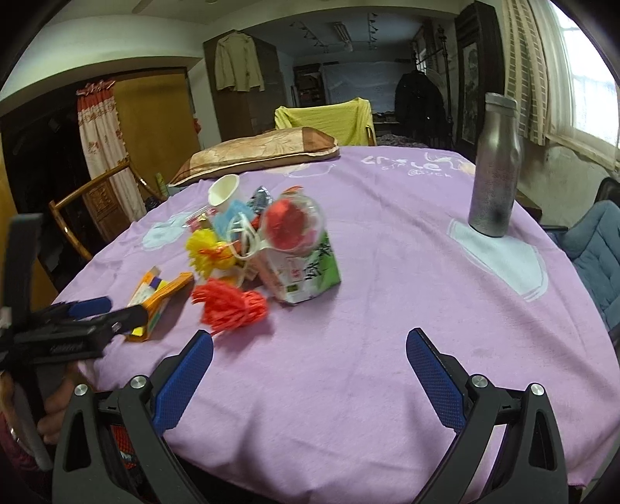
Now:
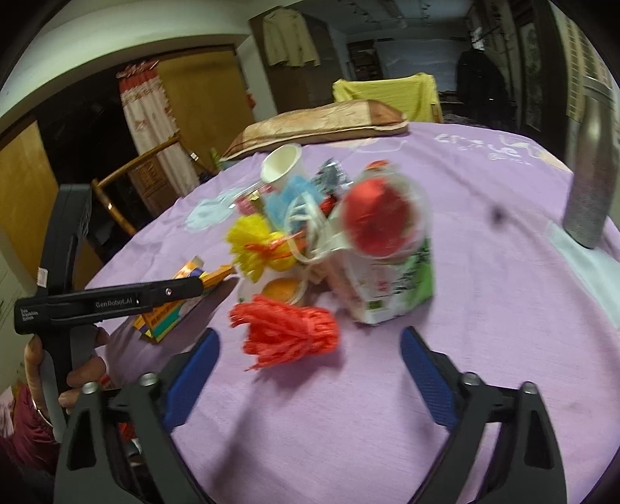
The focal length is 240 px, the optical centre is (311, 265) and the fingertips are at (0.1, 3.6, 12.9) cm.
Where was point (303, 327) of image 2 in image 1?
[241, 300]
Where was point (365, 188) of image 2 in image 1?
[278, 205]
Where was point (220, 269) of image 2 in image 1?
[179, 277]
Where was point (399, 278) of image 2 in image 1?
[307, 267]
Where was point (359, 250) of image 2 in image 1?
[276, 247]
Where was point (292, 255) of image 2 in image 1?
[233, 256]
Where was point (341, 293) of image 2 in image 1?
[268, 282]
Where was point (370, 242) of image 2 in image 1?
[282, 241]
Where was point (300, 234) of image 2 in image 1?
[238, 241]
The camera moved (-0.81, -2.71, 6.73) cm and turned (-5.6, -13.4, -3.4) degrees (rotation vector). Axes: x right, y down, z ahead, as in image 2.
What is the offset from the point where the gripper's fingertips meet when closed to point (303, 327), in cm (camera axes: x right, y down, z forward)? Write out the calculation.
Same point in image 1: (241, 300)
Lens distortion: small
Without the rotation = (241, 300) rotated by (5.6, 13.4, 3.4) degrees = (298, 273)
Shift in y = 273 - 327 = -54 px
Pixels from centre = 273 - 265 = 8 px
Depth = (focal length · move down - pixels from centre · move ahead) / shift = (240 · (-2.71) - 8 · 6.73) / (-54) = (-650.4 - 53.84) / (-54) = -704.24 / (-54) = 13.0 cm
Right of the camera ≈ -0.5 cm
Down from the camera ≈ 3.5 cm
From the fingertips = (right, down, depth) - fingertips = (-0.5, 3.5, 13.0) - (0.1, 3.6, 12.9) = (-0.6, -0.1, 0.1) cm
Is that point where the fingertips would close? yes
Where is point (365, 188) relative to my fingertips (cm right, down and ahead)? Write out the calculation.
Same point in image 1: (278, 205)
Lens distortion: too large to triangulate
Depth by eye ≈ 12.5 cm
Right of the camera ≈ 2.9 cm
Down from the camera ≈ -4.2 cm
From the fingertips = (right, down, depth) - fingertips = (2.9, -4.2, 12.5) - (0.1, 3.6, 12.9) = (2.8, -7.8, -0.4) cm
Is that point where the fingertips would close? no
